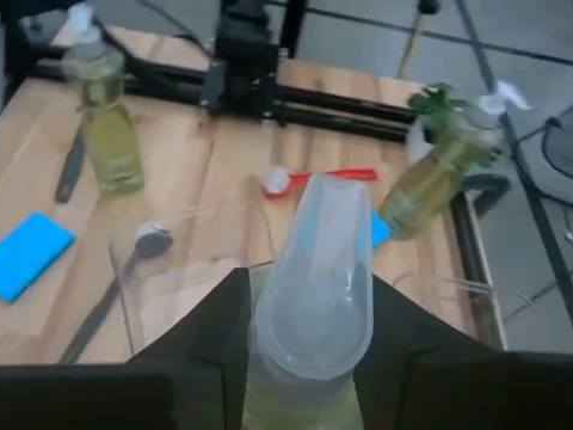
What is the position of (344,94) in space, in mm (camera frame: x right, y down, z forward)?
(109, -230, 752)

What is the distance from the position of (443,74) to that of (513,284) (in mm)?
1474

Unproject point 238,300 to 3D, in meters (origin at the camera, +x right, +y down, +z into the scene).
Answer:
(-0.010, 0.018, 0.080)

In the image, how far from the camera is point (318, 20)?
2.67m

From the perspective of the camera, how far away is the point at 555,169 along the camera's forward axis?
1.96 metres

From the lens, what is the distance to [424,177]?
0.50 m

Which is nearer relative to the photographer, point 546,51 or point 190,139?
point 190,139

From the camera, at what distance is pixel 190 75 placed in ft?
2.21

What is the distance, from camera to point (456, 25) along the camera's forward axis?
9.673 feet

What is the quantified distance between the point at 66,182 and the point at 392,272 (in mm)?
473

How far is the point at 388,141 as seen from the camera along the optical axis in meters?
0.70

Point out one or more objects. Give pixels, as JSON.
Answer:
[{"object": "bottle", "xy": [310, 313]}]

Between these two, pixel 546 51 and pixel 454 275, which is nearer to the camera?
pixel 454 275

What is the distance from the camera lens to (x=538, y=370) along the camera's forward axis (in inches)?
1.58

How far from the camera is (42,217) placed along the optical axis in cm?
46.9

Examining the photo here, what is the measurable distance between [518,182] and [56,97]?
83.43 inches

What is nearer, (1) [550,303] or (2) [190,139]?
(2) [190,139]

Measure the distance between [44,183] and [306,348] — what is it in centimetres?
56.7
